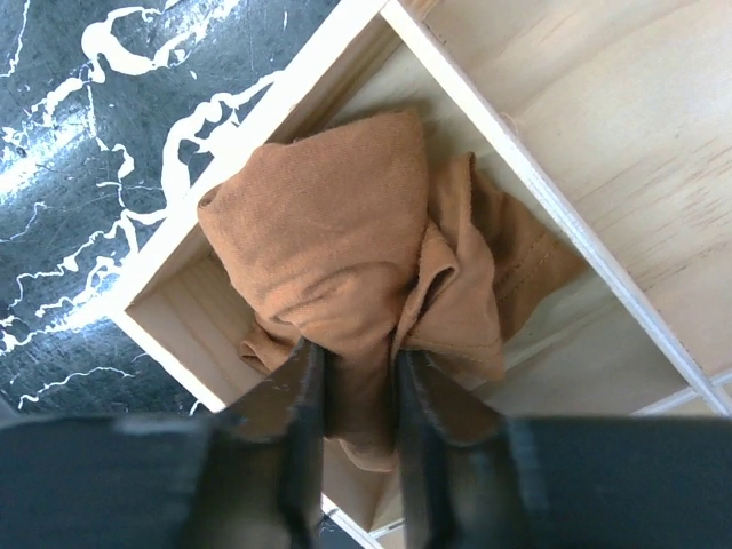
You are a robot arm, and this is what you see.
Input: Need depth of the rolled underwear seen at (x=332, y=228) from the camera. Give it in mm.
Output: Around 106 mm.
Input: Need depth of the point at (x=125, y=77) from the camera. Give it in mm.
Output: Around 152 mm.
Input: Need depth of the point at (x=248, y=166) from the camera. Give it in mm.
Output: Around 101 mm.
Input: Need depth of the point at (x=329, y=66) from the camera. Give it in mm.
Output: Around 90 mm.
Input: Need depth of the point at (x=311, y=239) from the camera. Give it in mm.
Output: Around 106 mm.
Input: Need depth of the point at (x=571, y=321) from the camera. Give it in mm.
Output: Around 148 mm.
